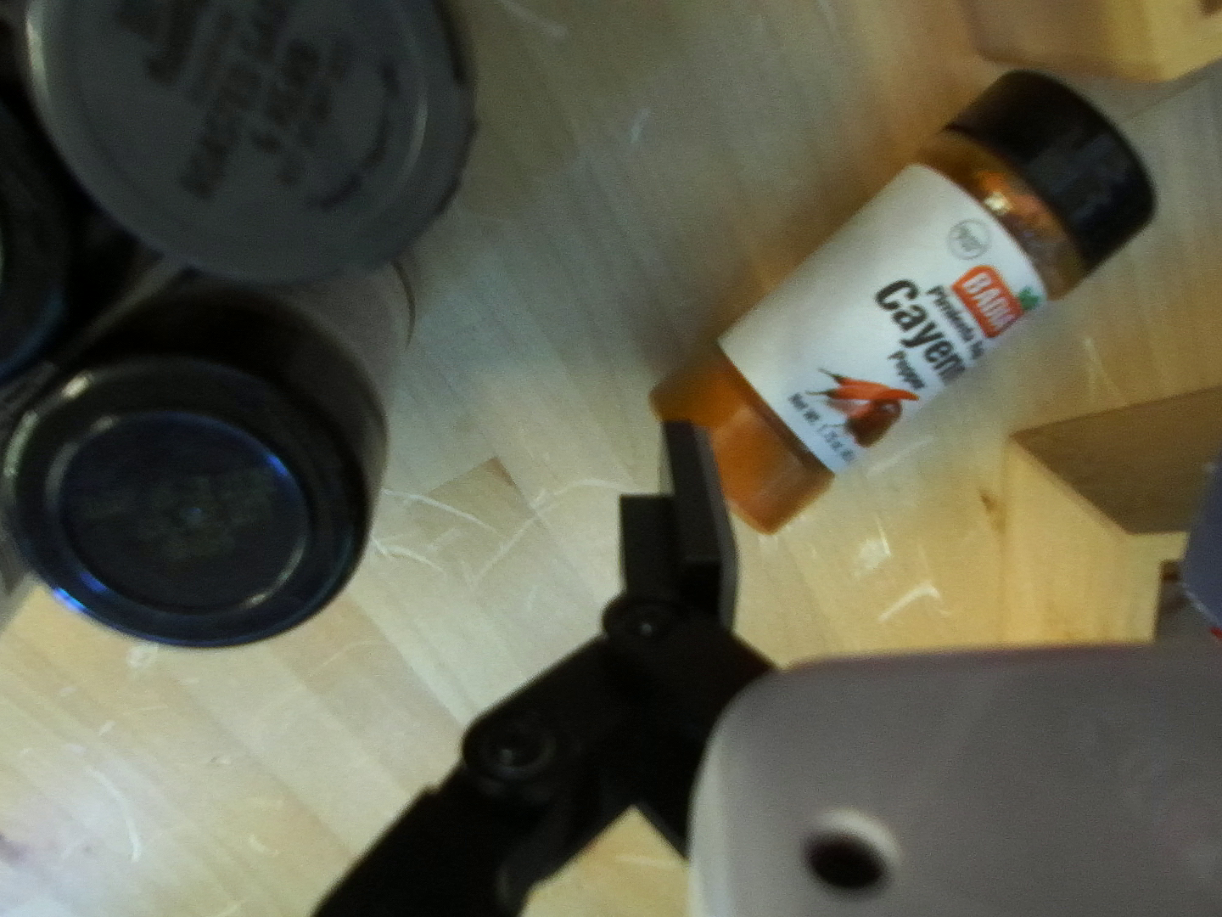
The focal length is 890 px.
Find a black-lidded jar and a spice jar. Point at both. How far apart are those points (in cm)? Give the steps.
Black-lidded jar: pixel (193, 463), depth ≈ 10.7 cm
Spice jar: pixel (1018, 202), depth ≈ 17.7 cm
Offset in the image plane ≈ 14.2 cm
Depth offset = 17.7 - 10.7 = 7.0 cm
Straight-line distance = sqrt(offset in the image plane^2 + depth offset^2) = sqrt(14.2^2 + 7.0^2) = 15.8 cm
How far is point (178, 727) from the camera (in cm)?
25.9
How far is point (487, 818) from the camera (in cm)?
9.7
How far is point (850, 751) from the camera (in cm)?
8.2
